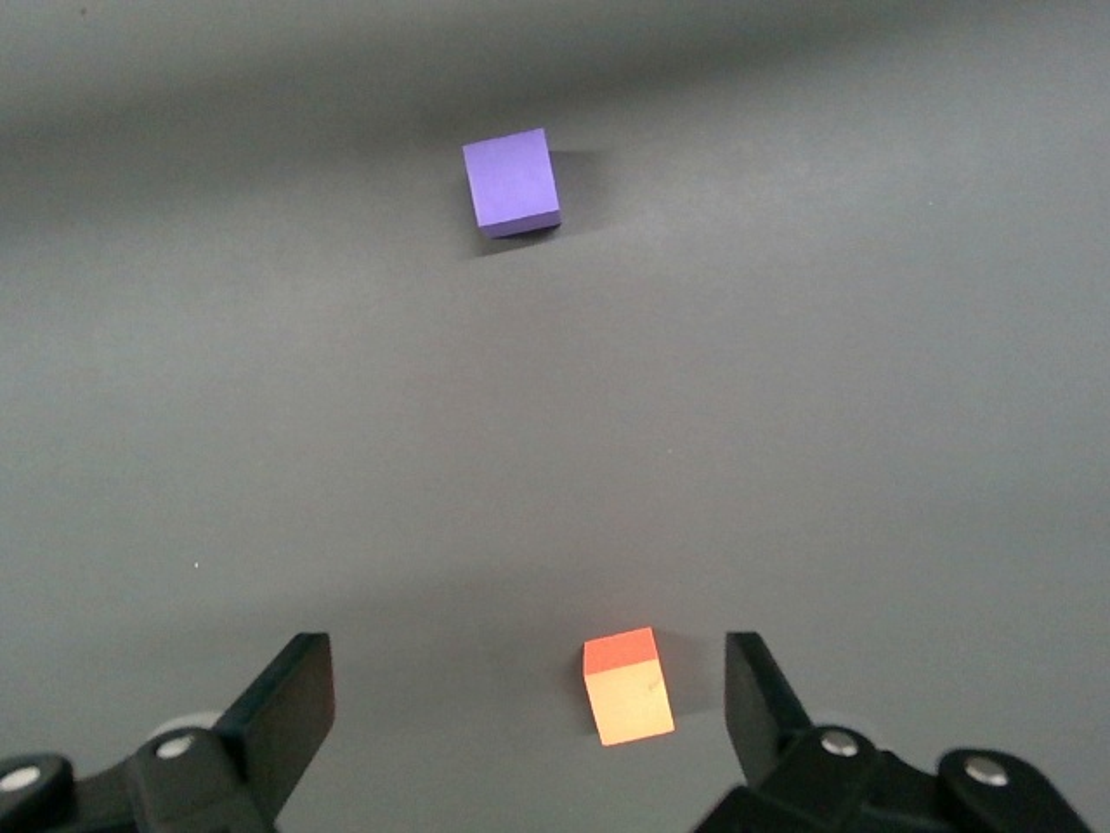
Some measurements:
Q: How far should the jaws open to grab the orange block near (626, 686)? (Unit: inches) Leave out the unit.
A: 2.5
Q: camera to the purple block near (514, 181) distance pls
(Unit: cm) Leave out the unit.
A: 50.0
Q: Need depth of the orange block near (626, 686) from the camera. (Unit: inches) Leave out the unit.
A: 21.3
